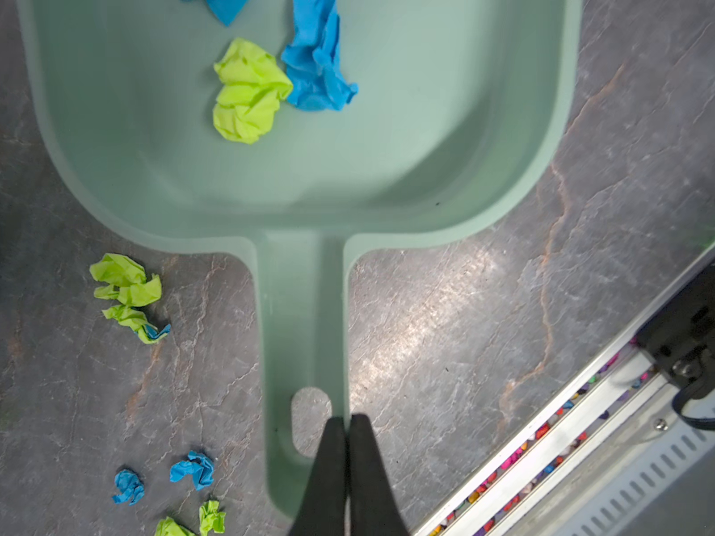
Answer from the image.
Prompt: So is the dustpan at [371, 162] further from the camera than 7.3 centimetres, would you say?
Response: Yes.

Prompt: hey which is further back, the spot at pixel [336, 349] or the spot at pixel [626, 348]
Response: It's the spot at pixel [626, 348].

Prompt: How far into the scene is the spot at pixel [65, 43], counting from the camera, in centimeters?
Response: It's roughly 8.1 centimetres from the lens.

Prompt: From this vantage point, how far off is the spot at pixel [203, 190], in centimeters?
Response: About 11.2 centimetres.

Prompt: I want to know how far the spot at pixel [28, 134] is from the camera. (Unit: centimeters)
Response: That's 20.3 centimetres.

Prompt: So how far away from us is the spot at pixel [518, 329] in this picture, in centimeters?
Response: About 24.8 centimetres from the camera.

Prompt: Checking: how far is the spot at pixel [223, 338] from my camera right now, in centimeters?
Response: It's about 23.4 centimetres away.

